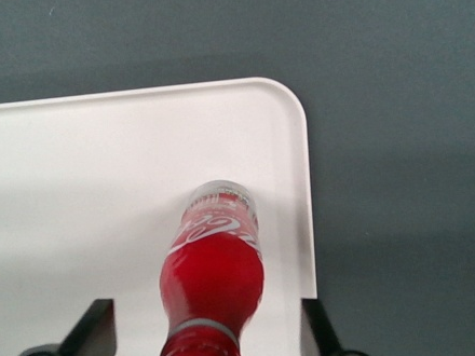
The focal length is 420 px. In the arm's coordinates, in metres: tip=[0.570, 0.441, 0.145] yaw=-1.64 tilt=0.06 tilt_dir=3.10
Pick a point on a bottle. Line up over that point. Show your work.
Bottle: pixel (213, 273)
Where the gripper would land: (202, 314)
Error right in the picture ≈ 0.004 m
Error up in the picture ≈ 0.009 m
Picture right, in the arm's axes = (cos(yaw), sin(yaw)) = (cos(-1.64), sin(-1.64)) = (-0.069, -0.998)
Picture up, in the arm's axes = (-sin(yaw), cos(yaw)) = (0.998, -0.069)
Move = error right × picture right + error up × picture up = 0.004 × (-0.069, -0.998) + 0.009 × (0.998, -0.069) = (0.009, -0.005) m
New position = tip + move = (0.570, 0.441) + (0.009, -0.005) = (0.579, 0.436) m
Length of the move = √(0.009² + (-0.005)²) = 0.010 m
Lined up before the move (within 0.02 m)? 0.010 < 0.02, so yes
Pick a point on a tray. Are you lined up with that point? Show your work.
Tray: pixel (25, 211)
Where the gripper would land: (202, 314)
Error right in the picture ≈ -0.140 m
Error up in the picture ≈ -0.002 m
Picture right, in the arm's axes = (cos(yaw), sin(yaw)) = (cos(-1.64), sin(-1.64)) = (-0.069, -0.998)
Picture up, in the arm's axes = (-sin(yaw), cos(yaw)) = (0.998, -0.069)
Move = error right × picture right + error up × picture up = -0.140 × (-0.069, -0.998) + (-0.002) × (0.998, -0.069) = (0.008, 0.140) m
New position = tip + move = (0.570, 0.441) + (0.008, 0.140) = (0.578, 0.581) m
Length of the move = √(0.008² + 0.140²) = 0.140 m
Lined up (within 0.02 m)? 0.140 ≥ 0.02, so no
